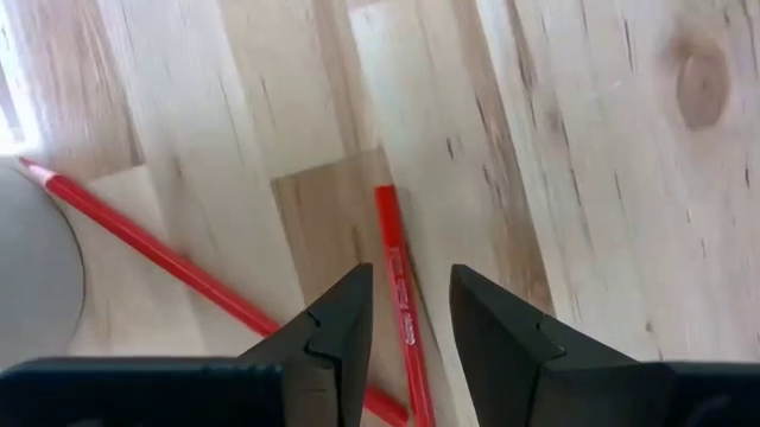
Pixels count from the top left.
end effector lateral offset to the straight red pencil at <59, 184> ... 13.3 cm left
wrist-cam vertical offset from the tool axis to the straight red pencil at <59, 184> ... 1.8 cm up
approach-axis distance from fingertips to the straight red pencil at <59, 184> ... 4.3 cm
